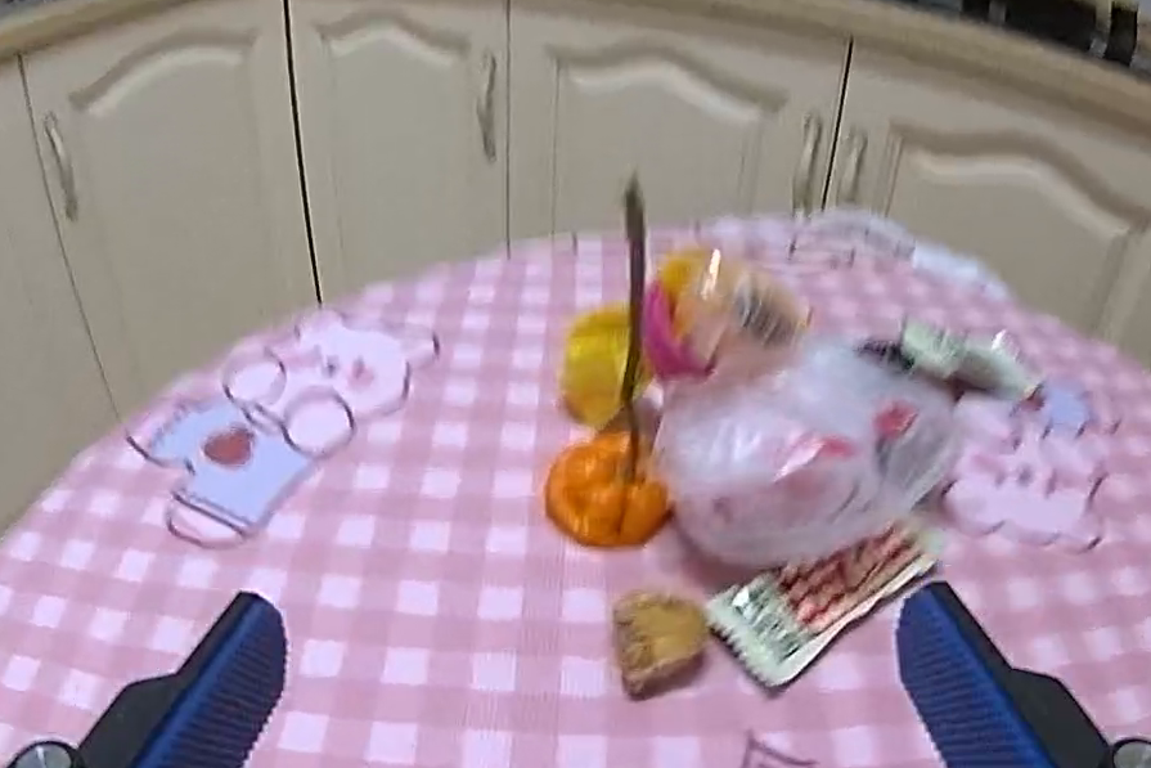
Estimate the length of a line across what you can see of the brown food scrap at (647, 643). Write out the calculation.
Actual span ≈ 2.6 cm
Edges: (614, 649), (710, 633)
Span in the image = sqrt((710 - 614)^2 + (649 - 633)^2) = 97 px
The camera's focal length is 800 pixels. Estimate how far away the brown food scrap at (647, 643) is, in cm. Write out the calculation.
Distance = focal length * actual span / span in the image = 800 * 2.6 / 97 = 21.4 cm
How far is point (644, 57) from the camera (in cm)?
82.2
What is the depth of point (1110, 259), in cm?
66.7
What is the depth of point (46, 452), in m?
0.907
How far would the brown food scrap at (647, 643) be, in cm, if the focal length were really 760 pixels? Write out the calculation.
Distance = focal length * actual span / span in the image = 760 * 2.6 / 97 = 20.4 cm
